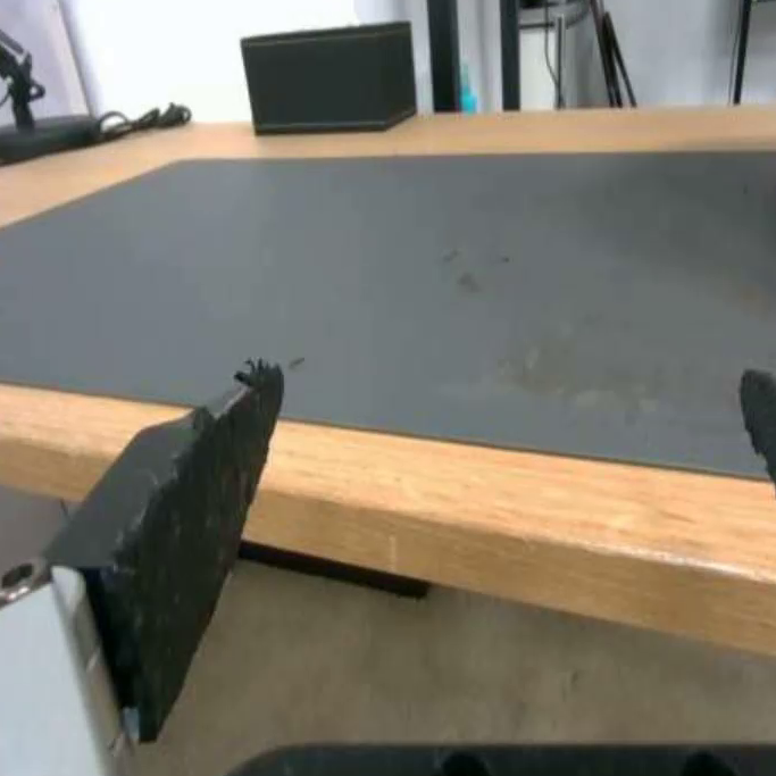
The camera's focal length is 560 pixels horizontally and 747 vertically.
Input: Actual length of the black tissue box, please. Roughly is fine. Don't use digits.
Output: Nine inches.
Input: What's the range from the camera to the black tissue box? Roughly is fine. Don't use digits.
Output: Twenty-eight inches.
